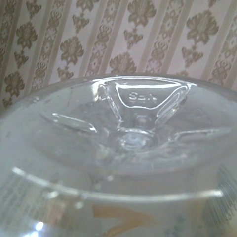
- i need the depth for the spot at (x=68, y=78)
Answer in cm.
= 51
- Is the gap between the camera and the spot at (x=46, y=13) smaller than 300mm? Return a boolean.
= False
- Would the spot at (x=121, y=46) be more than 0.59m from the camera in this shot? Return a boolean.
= False
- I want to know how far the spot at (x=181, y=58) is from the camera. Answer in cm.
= 43
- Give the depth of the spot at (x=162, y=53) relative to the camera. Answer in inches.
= 17
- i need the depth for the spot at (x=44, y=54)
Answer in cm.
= 52
